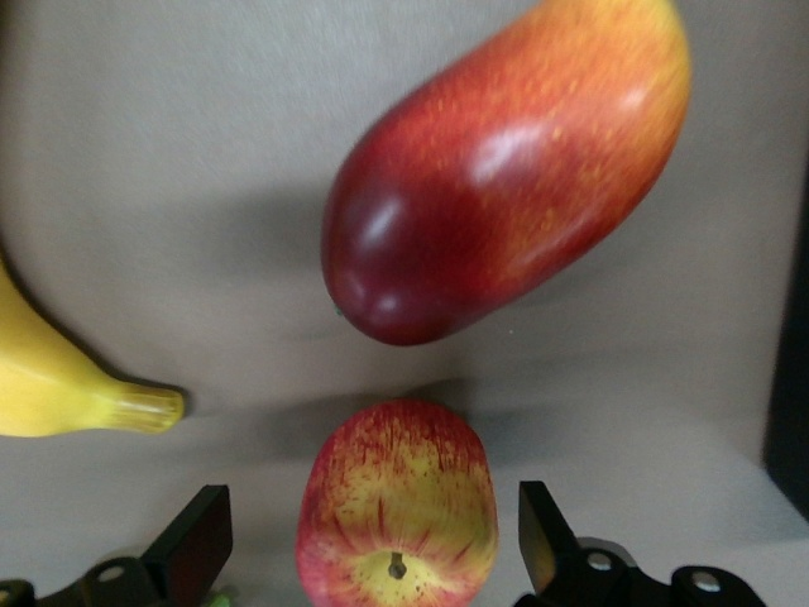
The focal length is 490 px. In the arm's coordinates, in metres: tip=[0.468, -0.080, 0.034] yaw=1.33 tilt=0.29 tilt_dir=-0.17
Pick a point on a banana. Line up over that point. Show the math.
Banana: pixel (54, 391)
Spot straight below the gripper: (377, 494)
Error right in the image ≈ -0.115 m
Error up in the image ≈ 0.029 m
Image right, in the arm's axes = (cos(yaw), sin(yaw)) = (cos(1.33), sin(1.33)) = (0.238, 0.971)
Image up, in the arm's axes = (-sin(yaw), cos(yaw)) = (-0.971, 0.238)
Move = error right * image right + error up * image up = -0.115 * (0.238, 0.971) + 0.029 * (-0.971, 0.238) = (-0.056, -0.105) m
Goal = tip + move = (0.468, -0.080) + (-0.056, -0.105) = (0.412, -0.185) m
Distance to move = sqrt((-0.056)^2 + (-0.105)^2) = 0.119 m
Lined up before the move (within 0.02 m)? 0.119 >= 0.02, so no
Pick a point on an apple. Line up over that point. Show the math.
Apple: pixel (397, 525)
Spot straight below the gripper: (377, 494)
Error right in the image ≈ 0.007 m
Error up in the image ≈ -0.001 m
Image right, in the arm's axes = (cos(yaw), sin(yaw)) = (cos(1.33), sin(1.33)) = (0.238, 0.971)
Image up, in the arm's axes = (-sin(yaw), cos(yaw)) = (-0.971, 0.238)
Move = error right * image right + error up * image up = 0.007 * (0.238, 0.971) + (-0.001) * (-0.971, 0.238) = (0.003, 0.007) m
Goal = tip + move = (0.468, -0.080) + (0.003, 0.007) = (0.471, -0.073) m
Distance to move = sqrt(0.003^2 + 0.007^2) = 0.008 m
Lined up before the move (within 0.02 m)? 0.008 < 0.02, so yes
